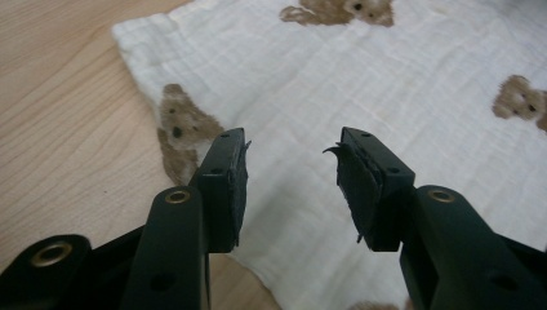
Q: Quick one: depth of the cloth near column 361, row 83 (inches)?
A: Around 6.7 in
Q: Quick one: depth of pixel column 173, row 72 (inches)?
A: Around 6.2 in
Q: Quick one: depth of pixel column 416, row 141 (inches)?
A: Around 6.3 in
Q: Quick one: depth of pixel column 358, row 47 (inches)?
A: Around 7.1 in
Q: Quick one: depth of pixel column 453, row 211 (inches)?
A: Around 2.6 in
Q: Quick one: depth of pixel column 99, row 115 (inches)?
A: Around 5.7 in
Q: Give me the range from the camera to pixel column 289, row 257. Measure in inches.
A: Around 5.1 in
